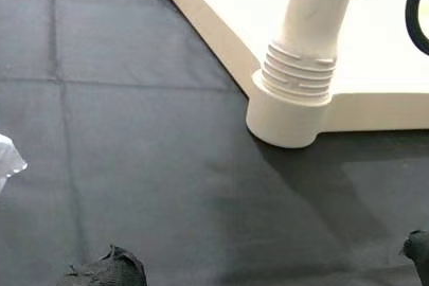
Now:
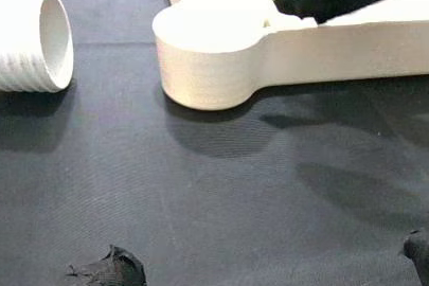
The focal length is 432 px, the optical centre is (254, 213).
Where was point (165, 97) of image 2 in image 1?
[251, 136]
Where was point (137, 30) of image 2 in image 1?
[202, 82]
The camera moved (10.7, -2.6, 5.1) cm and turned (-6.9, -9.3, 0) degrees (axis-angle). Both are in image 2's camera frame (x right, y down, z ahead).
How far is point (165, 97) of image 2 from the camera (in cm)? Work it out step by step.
Match in image 1: (251, 136)
Lens distortion: small
Corrected for the turn = (251, 136) rotated by (6.9, 9.3, 0) degrees = (323, 79)
Parallax in x = 323 - 165 = 158 px
Pixels from centre = 323 - 254 = 69 px
Depth = (focal length · move right - pixels from centre · move ahead) / parallax = (432 · 10.7 - 69 · 5.1) / 158 = (4622.4 - 351.9) / 158 = 4270.5 / 158 = 27.0 cm
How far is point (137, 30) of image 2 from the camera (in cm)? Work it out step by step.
Match in image 1: (202, 82)
Lens distortion: small
Corrected for the turn = (202, 82) rotated by (6.9, 9.3, 0) degrees = (272, 24)
Parallax in x = 272 - 137 = 135 px
Pixels from centre = 272 - 254 = 18 px
Depth = (focal length · move right - pixels from centre · move ahead) / parallax = (432 · 10.7 - 18 · 5.1) / 135 = (4622.4 - 91.8) / 135 = 4530.6 / 135 = 33.6 cm
